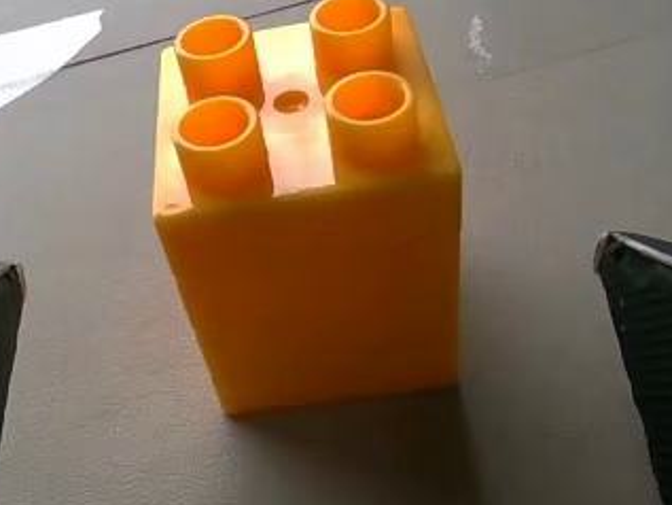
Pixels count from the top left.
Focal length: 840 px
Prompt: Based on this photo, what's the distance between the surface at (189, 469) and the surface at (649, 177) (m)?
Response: Roughly 0.081 m in a straight line.

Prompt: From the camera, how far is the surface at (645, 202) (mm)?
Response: Somewhere near 129 mm.

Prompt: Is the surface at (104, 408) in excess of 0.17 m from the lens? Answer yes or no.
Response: no

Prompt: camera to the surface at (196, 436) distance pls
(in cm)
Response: I'd say 11.1 cm.

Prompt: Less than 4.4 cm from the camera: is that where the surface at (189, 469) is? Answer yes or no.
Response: no

